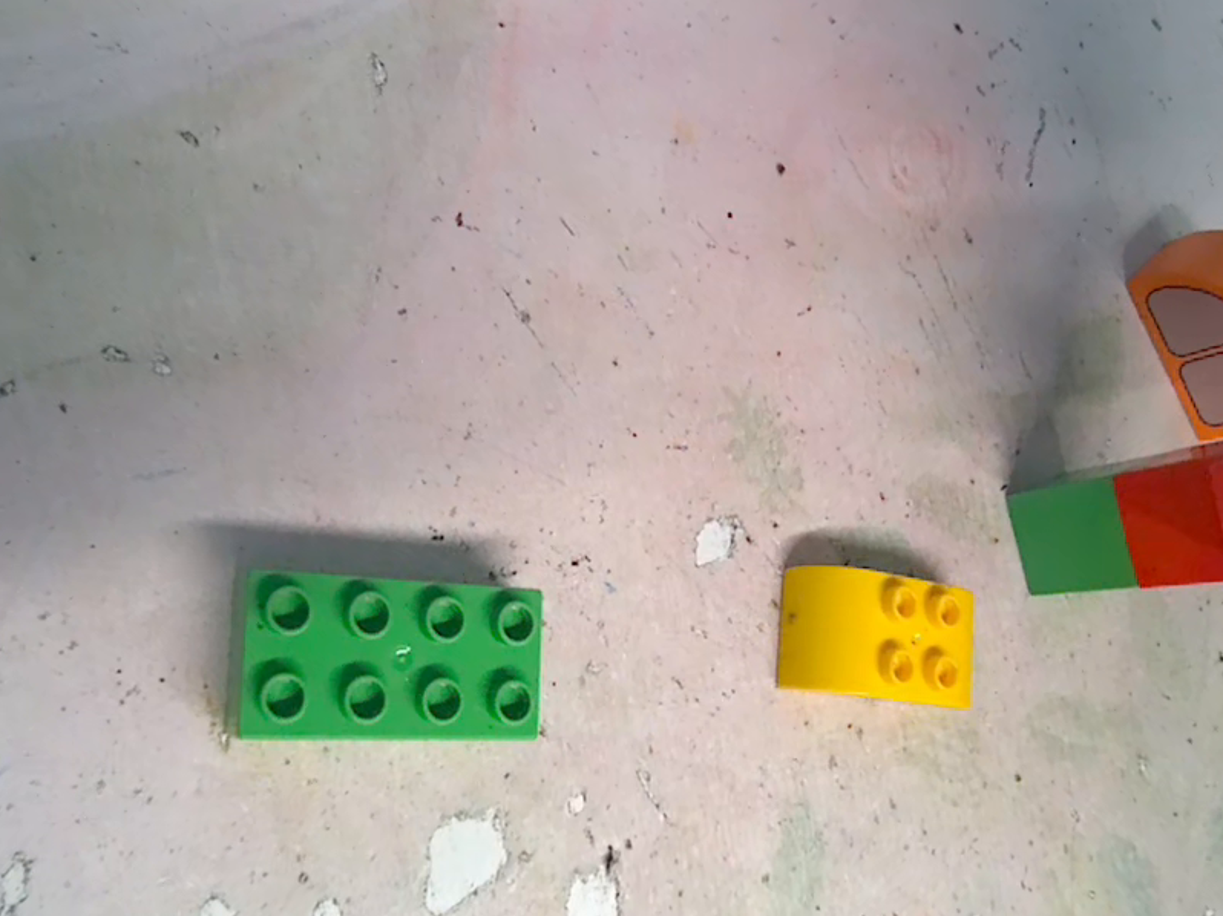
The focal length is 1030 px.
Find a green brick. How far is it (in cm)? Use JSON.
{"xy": [370, 656], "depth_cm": 21.2}
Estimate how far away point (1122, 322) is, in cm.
36.4
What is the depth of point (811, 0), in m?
0.309
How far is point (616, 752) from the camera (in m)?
0.258
